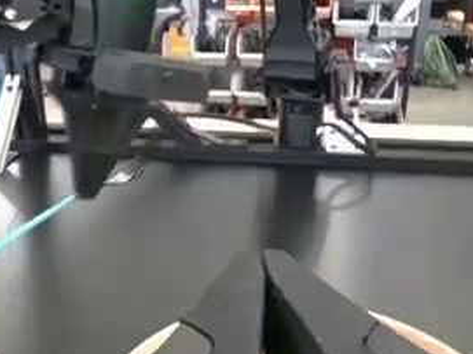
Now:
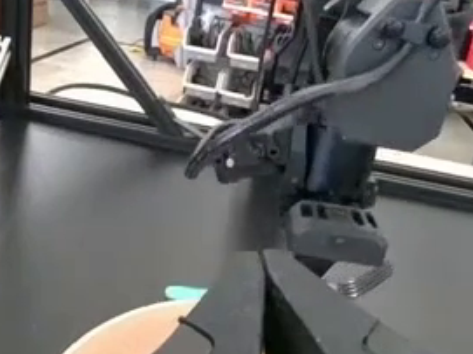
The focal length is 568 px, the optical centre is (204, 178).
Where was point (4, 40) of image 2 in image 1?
[14, 79]
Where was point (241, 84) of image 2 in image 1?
[256, 83]
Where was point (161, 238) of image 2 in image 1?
[192, 249]
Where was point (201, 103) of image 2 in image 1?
[219, 109]
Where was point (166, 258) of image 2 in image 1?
[196, 270]
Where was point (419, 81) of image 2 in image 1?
moved
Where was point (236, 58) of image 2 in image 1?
[246, 57]
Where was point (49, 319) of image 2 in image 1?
[92, 346]
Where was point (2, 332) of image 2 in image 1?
out of view
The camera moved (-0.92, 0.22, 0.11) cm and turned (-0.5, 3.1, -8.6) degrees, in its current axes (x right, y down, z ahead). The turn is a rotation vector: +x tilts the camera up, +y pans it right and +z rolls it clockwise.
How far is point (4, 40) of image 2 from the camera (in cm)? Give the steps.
Match in image 1: (14, 79)
Lens distortion: small
Without the rotation = (14, 79) rotated by (0.5, -3.1, 8.6) degrees = (-3, 42)
Parallax in x = -3 - 4 = -7 px, too small to triangulate
Depth by eye: about 70.8 cm
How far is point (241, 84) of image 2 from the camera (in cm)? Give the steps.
Match in image 1: (256, 83)
Lens distortion: small
Without the rotation = (256, 83) rotated by (0.5, -3.1, 8.6) degrees = (239, 85)
Parallax in x = 239 - 241 = -2 px, too small to triangulate
Depth by eye: about 243.0 cm
